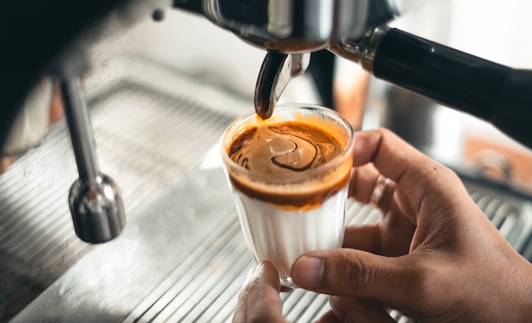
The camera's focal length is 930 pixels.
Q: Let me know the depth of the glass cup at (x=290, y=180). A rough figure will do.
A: 47 centimetres.
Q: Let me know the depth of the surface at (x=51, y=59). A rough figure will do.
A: 40 centimetres.
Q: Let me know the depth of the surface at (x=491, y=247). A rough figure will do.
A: 51 centimetres.
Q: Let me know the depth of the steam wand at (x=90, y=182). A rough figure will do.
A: 48 centimetres.
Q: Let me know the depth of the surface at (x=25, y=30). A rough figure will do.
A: 40 centimetres.
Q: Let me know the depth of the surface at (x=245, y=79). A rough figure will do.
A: 65 centimetres.
